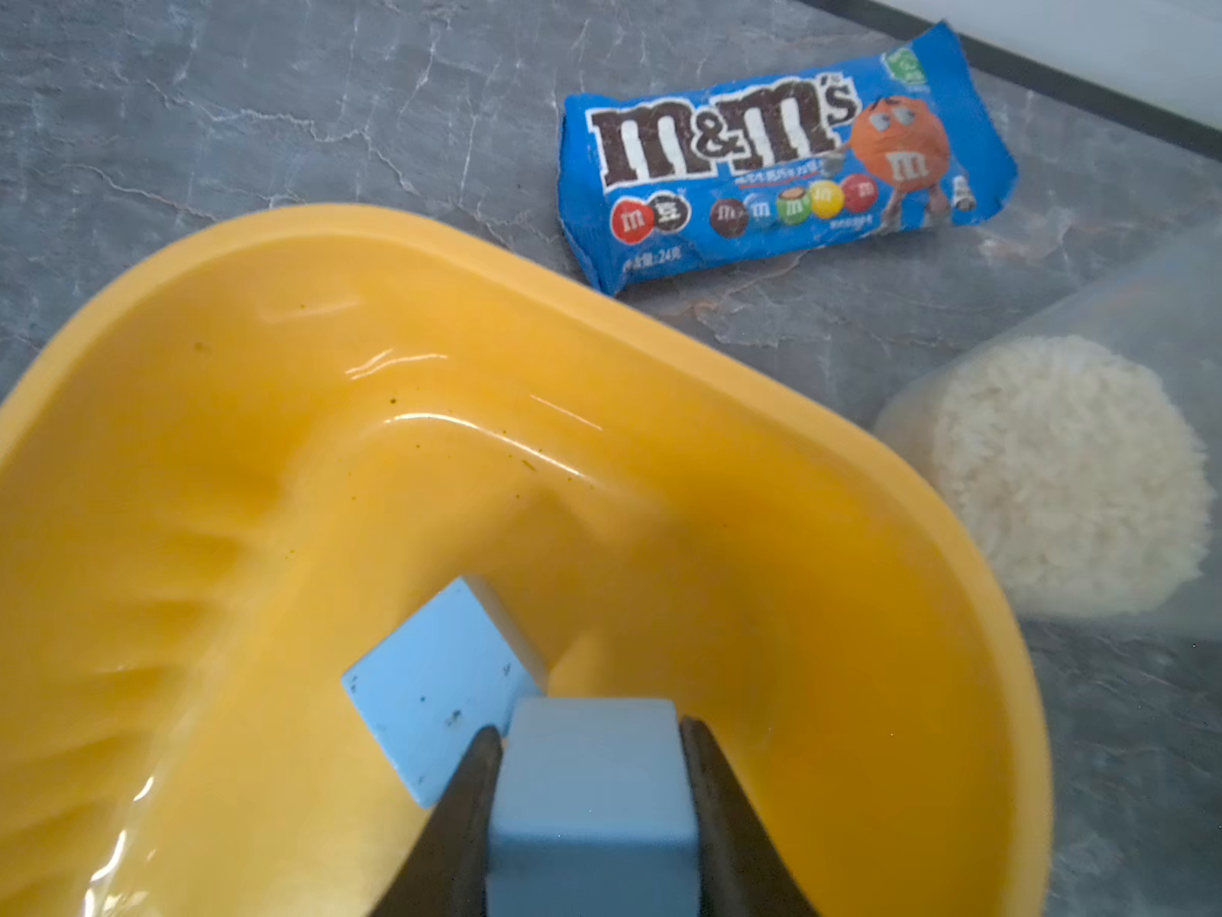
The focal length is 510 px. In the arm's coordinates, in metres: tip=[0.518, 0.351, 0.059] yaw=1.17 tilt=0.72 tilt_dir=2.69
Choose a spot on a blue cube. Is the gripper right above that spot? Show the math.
Blue cube: at (591, 802)
Where the gripper would land: (590, 747)
Offset right in the picture ≈ 0.000 m
Offset up in the picture ≈ -0.002 m
Picture right, in the arm's axes = (cos(yaw), sin(yaw)) = (cos(1.17), sin(1.17)) = (0.390, 0.921)
Picture up, in the arm's axes = (-sin(yaw), cos(yaw)) = (-0.921, 0.390)
Move = offset right × picture right + offset up × picture up = 0.000 × (0.390, 0.921) + (-0.002) × (-0.921, 0.390) = (0.002, -0.001) m
Target = tip + move = (0.518, 0.351) + (0.002, -0.001) = (0.520, 0.350) m
Length of the move = √(0.002² + (-0.001)²) = 0.002 m
Lined up (within 0.02 m)? 0.002 < 0.02, so yes
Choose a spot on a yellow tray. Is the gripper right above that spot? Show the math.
Yellow tray: at (108, 332)
Where the gripper would land: (590, 747)
Offset right in the picture ≈ -0.077 m
Offset up in the picture ≈ 0.062 m
Picture right, in the arm's axes = (cos(yaw), sin(yaw)) = (cos(1.17), sin(1.17)) = (0.390, 0.921)
Picture up, in the arm's axes = (-sin(yaw), cos(yaw)) = (-0.921, 0.390)
Move = offset right × picture right + offset up × picture up = -0.077 × (0.390, 0.921) + 0.062 × (-0.921, 0.390) = (-0.087, -0.047) m
Target = tip + move = (0.518, 0.351) + (-0.087, -0.047) = (0.431, 0.304) m
Length of the move = √((-0.087)² + (-0.047)²) = 0.099 m
Lined up (within 0.02 m)? 0.099 ≥ 0.02, so no
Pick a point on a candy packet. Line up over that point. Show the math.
Candy packet: at (782, 159)
Where the gripper would land: (590, 747)
Offset right in the picture ≈ 0.058 m
Offset up in the picture ≈ 0.145 m
Picture right, in the arm's axes = (cos(yaw), sin(yaw)) = (cos(1.17), sin(1.17)) = (0.390, 0.921)
Picture up, in the arm's axes = (-sin(yaw), cos(yaw)) = (-0.921, 0.390)
Move = offset right × picture right + offset up × picture up = 0.058 × (0.390, 0.921) + 0.145 × (-0.921, 0.390) = (-0.111, 0.110) m
Target = tip + move = (0.518, 0.351) + (-0.111, 0.110) = (0.407, 0.461) m
Length of the move = √((-0.111)² + 0.110²) = 0.156 m
Lined up already (within 0.02 m)? 0.156 ≥ 0.02, so no
